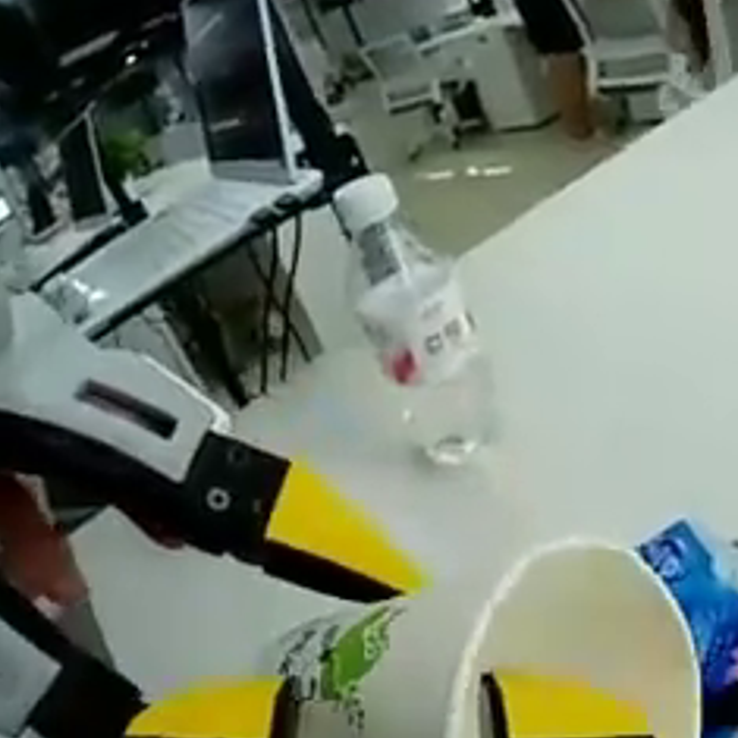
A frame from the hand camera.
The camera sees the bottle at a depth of 13.7 inches.
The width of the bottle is 2.2 inches.
